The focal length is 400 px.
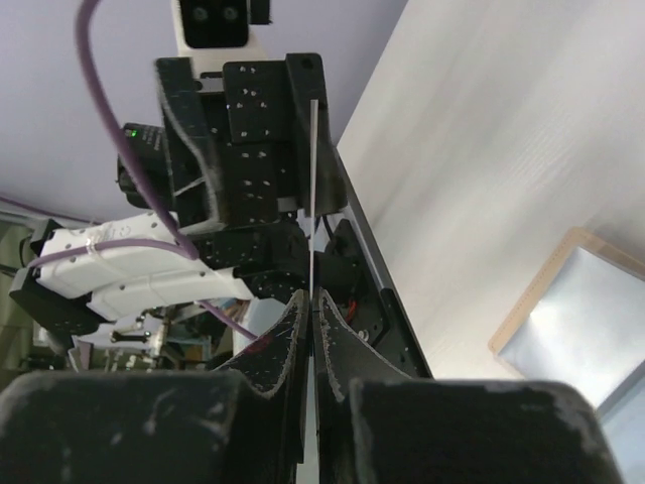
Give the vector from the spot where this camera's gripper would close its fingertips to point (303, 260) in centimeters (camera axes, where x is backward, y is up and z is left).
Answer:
(-29.3, 0.3, 1.7)

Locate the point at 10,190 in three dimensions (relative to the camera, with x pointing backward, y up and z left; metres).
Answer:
(-0.663, 0.094, 0.530)

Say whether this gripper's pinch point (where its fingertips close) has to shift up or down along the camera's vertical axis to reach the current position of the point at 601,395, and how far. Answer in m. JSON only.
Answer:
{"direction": "down", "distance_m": 0.065}

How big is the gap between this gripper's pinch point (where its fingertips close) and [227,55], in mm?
131

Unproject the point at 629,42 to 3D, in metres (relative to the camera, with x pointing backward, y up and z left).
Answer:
(-0.252, 0.131, -0.198)

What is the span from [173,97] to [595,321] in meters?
0.250

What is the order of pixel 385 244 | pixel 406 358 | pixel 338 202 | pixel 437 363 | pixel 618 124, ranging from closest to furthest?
pixel 338 202 < pixel 618 124 < pixel 437 363 < pixel 406 358 < pixel 385 244

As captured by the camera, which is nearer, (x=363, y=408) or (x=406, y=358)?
(x=363, y=408)

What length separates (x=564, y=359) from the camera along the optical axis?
0.235 meters

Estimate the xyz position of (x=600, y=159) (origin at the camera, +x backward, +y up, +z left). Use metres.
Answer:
(-0.255, 0.056, -0.182)

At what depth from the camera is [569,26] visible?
29.4cm

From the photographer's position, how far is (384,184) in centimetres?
50.1

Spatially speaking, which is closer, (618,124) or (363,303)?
(618,124)

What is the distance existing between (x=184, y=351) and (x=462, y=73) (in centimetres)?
387.8

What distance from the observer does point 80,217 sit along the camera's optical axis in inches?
28.50

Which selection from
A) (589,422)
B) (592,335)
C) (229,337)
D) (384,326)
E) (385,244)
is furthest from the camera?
(229,337)

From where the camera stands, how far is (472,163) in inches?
14.28

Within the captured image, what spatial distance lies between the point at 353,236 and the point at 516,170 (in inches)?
9.77

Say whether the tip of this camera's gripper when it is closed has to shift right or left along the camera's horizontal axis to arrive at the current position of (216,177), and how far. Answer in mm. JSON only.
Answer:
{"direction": "left", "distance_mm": 40}

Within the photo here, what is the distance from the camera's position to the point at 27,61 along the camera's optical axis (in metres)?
0.540

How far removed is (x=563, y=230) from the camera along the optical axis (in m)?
0.270

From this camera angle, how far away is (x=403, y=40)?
1.712 feet

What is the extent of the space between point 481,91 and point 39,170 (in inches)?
26.81

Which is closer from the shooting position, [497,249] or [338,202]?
[338,202]

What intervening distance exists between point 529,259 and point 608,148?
0.088 meters

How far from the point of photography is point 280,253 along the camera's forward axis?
1.413 ft

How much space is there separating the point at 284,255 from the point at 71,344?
37.6 cm
